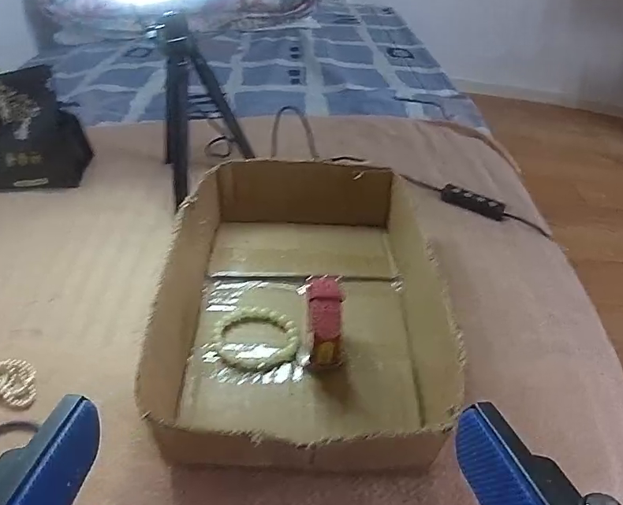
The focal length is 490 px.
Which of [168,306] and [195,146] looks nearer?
[168,306]

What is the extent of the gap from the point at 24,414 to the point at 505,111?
5.643ft

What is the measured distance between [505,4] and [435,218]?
1452mm

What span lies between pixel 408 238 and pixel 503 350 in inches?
4.51

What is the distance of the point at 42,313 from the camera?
35.1cm

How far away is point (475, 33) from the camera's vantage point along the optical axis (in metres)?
1.57

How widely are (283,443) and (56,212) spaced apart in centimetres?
38.4

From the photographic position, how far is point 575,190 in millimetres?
1196

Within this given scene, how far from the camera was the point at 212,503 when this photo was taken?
0.801 feet

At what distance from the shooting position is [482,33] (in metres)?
1.57

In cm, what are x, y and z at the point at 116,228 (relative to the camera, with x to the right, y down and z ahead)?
(-19.0, -2.4, 44.6)

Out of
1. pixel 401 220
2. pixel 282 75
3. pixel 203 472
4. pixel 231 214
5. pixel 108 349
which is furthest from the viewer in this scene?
pixel 282 75

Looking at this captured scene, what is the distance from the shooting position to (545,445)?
27.6 centimetres

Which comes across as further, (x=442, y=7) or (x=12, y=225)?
(x=442, y=7)

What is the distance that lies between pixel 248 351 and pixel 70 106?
1.990ft

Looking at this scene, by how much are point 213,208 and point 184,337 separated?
0.14 meters

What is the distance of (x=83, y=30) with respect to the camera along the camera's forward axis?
3.474ft

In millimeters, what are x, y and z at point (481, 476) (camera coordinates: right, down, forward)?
(38, 49, 94)

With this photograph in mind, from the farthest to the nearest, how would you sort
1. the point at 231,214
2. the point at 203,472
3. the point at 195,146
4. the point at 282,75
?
the point at 282,75
the point at 195,146
the point at 231,214
the point at 203,472

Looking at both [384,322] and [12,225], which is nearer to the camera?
[384,322]

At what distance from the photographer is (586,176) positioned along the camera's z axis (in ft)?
4.16

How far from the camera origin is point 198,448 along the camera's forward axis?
0.748 ft

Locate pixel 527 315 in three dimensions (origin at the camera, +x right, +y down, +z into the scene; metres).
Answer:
(0.180, 0.051, 0.373)
